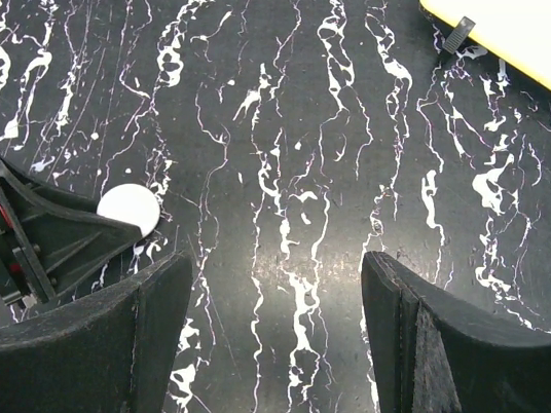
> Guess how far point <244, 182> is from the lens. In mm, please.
364 mm
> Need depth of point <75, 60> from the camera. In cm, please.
40.6 cm
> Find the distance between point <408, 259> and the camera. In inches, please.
13.3 in
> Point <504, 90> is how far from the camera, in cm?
36.9 cm
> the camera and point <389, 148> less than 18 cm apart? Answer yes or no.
no
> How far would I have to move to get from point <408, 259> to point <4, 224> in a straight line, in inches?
11.6 in
